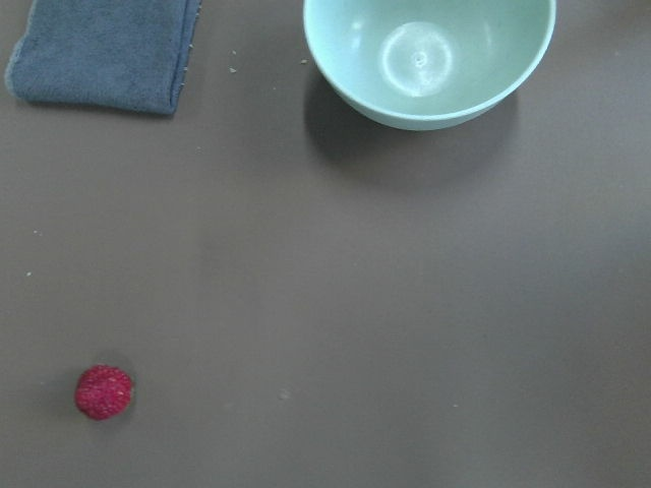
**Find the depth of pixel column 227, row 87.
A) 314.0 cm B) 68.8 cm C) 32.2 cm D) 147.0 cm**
C

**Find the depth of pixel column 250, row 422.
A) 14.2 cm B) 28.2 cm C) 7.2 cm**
B

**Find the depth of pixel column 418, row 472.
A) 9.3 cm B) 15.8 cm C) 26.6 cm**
C

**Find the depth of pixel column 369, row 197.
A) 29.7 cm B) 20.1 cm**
A

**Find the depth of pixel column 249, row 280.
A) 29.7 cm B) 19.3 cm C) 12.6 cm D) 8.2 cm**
A

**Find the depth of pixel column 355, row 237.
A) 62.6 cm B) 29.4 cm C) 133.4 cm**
B

